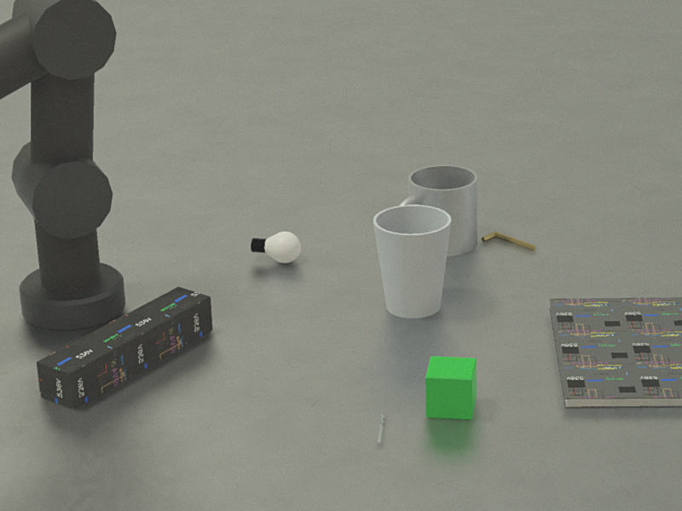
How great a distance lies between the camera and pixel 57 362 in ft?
5.588

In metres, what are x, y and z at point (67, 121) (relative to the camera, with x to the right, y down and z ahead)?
(-0.276, -0.136, 1.787)

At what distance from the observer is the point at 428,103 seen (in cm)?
248.2

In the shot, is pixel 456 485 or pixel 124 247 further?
pixel 124 247

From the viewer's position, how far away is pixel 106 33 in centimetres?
175.4

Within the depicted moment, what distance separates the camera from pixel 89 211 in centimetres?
181.7

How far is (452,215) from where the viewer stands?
6.500 feet

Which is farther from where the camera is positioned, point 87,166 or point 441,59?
point 441,59

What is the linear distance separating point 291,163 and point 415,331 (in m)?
0.517

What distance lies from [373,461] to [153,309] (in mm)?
332

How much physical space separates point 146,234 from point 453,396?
1.872ft

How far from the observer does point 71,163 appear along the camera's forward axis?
5.872 ft

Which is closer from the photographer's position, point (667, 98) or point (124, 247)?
point (124, 247)

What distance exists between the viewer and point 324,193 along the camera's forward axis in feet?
7.169

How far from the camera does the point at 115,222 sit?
2.121 meters

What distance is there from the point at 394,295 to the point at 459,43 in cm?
96.8

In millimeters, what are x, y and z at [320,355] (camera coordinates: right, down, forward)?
(-20, 101, 1787)
